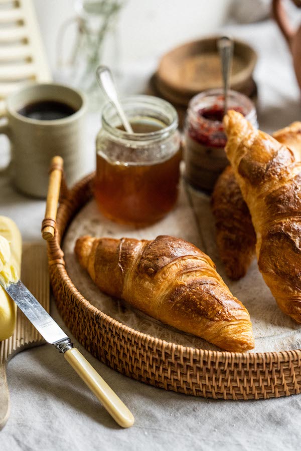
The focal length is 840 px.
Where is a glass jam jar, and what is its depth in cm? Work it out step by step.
Location: (138, 161)
Edge pixels: (131, 223), (146, 96)
Span in pixels = √((146 - 131)² + (223 - 96)²) = 128 px
Actual span ≈ 11.5 cm
Depth = focal length × actual span / span in pixels = 840 × 11.5 / 128 = 75.5 cm
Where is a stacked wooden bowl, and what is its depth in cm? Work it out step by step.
Location: (202, 72)
Edge pixels: (150, 83), (255, 61)
Span in pixels = √((255 - 150)² + (83 - 61)²) = 107 px
Actual span ≈ 12.6 cm
Depth = focal length × actual span / span in pixels = 840 × 12.6 / 107 = 98.9 cm
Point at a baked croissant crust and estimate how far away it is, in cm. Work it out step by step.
Location: (169, 286)
Edge pixels: (79, 238), (251, 330)
Span in pixels = √((251 - 79)² + (330 - 238)²) = 195 px
Actual span ≈ 15.3 cm
Depth = focal length × actual span / span in pixels = 840 × 15.3 / 195 = 65.9 cm
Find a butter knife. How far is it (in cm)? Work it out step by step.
Location: (69, 352)
Edge pixels: (10, 284), (131, 425)
Span in pixels = √((131 - 10)² + (425 - 284)²) = 186 px
Actual span ≈ 14.2 cm
Depth = focal length × actual span / span in pixels = 840 × 14.2 / 186 = 64.1 cm
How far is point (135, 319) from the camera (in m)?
0.677
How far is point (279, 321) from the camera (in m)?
0.678
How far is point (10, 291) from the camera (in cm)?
66.3
